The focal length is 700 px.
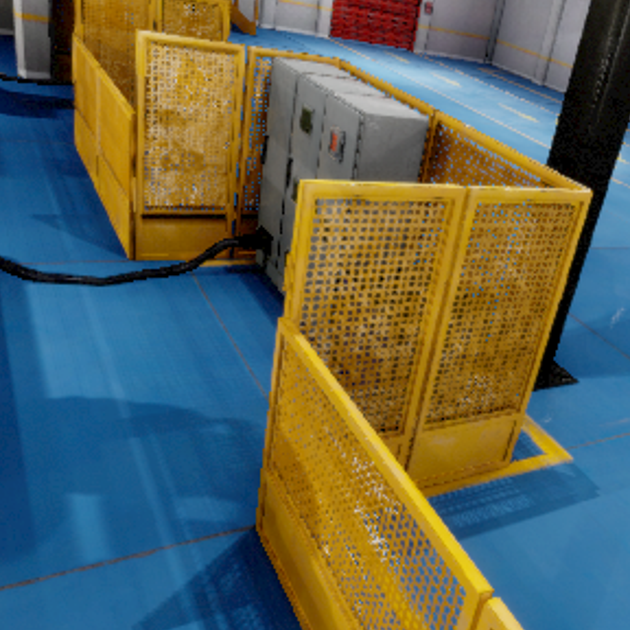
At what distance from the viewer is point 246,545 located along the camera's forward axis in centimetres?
441

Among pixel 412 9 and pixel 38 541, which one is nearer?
pixel 38 541

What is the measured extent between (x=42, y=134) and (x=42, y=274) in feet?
15.8

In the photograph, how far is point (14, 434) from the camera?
204 inches

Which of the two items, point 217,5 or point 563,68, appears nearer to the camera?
point 217,5

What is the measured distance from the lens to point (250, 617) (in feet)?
13.0

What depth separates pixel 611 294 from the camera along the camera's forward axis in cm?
869

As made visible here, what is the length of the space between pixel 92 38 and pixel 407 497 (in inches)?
373

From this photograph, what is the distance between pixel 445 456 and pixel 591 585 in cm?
132

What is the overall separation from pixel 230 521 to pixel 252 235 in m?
3.74

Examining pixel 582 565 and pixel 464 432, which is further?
pixel 464 432

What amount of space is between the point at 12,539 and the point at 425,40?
93.6 ft

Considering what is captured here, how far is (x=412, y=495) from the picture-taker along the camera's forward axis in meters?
2.69

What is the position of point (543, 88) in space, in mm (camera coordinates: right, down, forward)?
(9196, -9009, 26647)

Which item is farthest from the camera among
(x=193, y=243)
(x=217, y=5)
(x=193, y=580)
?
(x=217, y=5)

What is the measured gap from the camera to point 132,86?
436 inches

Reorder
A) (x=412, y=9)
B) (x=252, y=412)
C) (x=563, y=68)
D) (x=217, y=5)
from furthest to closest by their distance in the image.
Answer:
1. (x=412, y=9)
2. (x=563, y=68)
3. (x=217, y=5)
4. (x=252, y=412)

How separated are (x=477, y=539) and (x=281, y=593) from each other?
135 centimetres

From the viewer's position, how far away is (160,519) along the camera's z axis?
15.0 feet

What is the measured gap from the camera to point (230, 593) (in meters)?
4.09

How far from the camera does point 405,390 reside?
4.84 meters

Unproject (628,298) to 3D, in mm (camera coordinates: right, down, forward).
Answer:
(4185, -217, 8635)

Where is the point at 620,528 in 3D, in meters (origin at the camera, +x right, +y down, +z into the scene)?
(2.24, 1.57, 4.75)
